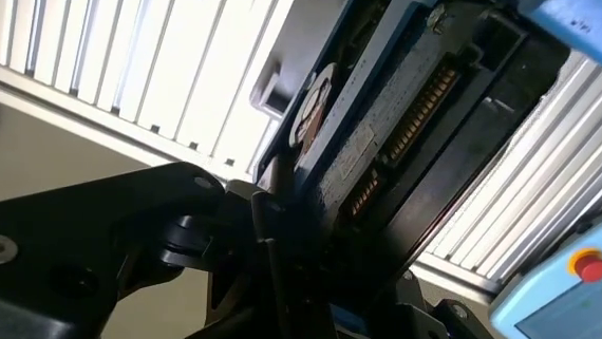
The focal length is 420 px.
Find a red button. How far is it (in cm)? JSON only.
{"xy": [590, 267], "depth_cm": 44.2}
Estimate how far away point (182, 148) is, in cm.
43.2
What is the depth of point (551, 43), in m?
0.084
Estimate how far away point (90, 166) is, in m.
1.333
